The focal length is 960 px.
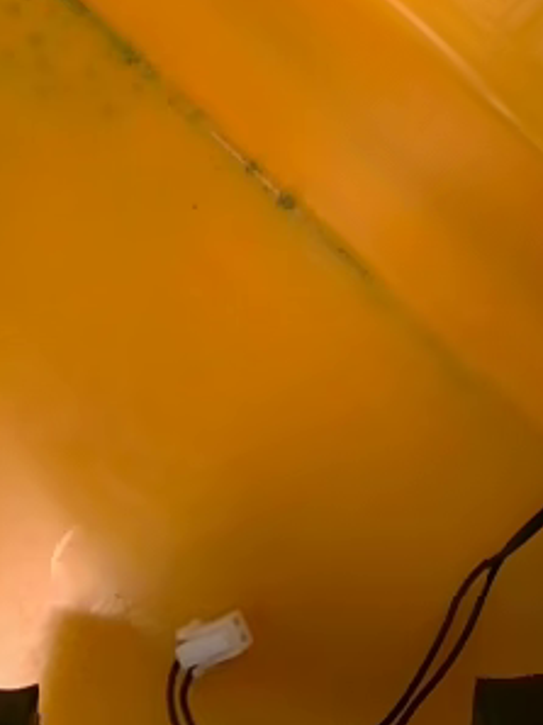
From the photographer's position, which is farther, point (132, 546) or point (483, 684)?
point (132, 546)

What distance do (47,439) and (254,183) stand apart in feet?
0.141

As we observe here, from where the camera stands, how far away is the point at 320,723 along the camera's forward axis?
0.404 ft

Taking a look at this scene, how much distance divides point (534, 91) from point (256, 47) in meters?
0.035

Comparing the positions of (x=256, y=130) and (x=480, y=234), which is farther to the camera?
(x=256, y=130)

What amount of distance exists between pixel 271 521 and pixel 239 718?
0.024m

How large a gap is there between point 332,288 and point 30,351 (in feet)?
0.133

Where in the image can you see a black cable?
(415, 701)

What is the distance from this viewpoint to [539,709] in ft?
0.316

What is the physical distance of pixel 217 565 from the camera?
0.407 feet

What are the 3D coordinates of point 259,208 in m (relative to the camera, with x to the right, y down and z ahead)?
(-0.002, -0.021, 0.125)

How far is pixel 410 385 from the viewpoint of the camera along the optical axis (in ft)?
0.406

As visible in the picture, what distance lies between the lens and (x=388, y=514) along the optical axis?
123mm

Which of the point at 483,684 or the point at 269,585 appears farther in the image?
the point at 269,585

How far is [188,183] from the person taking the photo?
126mm

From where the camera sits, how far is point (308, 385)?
0.408ft

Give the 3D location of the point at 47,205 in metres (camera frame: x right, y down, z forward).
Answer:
(-0.030, -0.021, 0.127)

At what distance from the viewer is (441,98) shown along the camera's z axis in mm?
64
